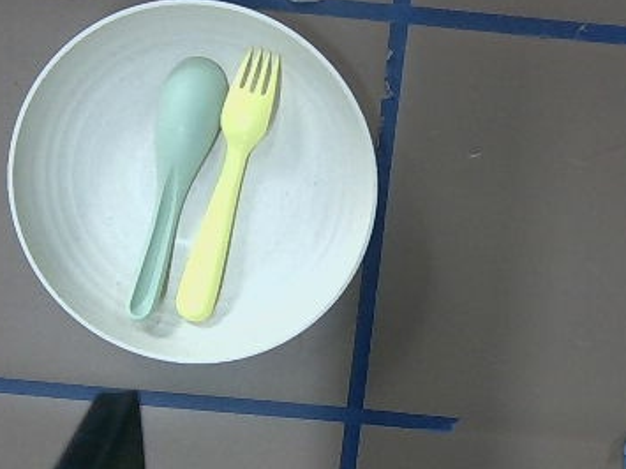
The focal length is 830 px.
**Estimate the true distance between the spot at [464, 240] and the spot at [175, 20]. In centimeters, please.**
~20.0 centimeters

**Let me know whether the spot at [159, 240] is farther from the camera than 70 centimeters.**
no

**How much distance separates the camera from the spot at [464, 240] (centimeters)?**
~46.9 centimeters

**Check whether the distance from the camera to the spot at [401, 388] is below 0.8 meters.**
yes

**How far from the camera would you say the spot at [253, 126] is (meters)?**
~0.440 meters

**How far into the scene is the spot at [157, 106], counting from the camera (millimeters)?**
~449 millimeters

